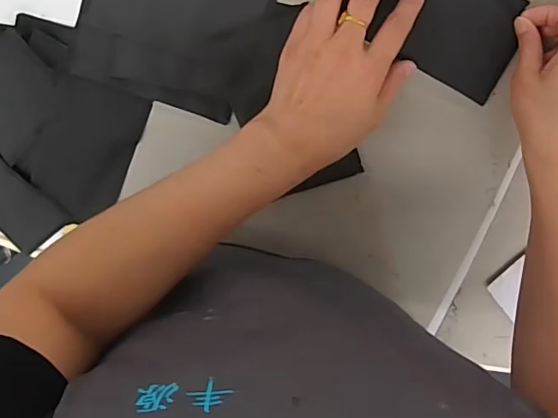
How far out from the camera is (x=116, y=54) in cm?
40.9

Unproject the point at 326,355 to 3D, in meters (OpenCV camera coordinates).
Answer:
(0.021, 0.068, 0.235)

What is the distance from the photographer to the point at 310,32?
347 millimetres

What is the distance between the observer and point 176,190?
1.078ft

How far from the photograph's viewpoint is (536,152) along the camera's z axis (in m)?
0.346

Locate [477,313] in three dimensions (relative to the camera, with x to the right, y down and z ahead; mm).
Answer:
(199, 109, 504)

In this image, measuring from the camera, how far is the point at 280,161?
13.67 inches

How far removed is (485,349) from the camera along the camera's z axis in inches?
20.59

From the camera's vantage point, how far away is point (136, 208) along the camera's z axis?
32.3cm

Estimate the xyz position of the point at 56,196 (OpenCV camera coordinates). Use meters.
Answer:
(-0.207, -0.009, 0.461)

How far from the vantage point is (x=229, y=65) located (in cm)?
40.5

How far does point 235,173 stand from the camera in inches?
13.33
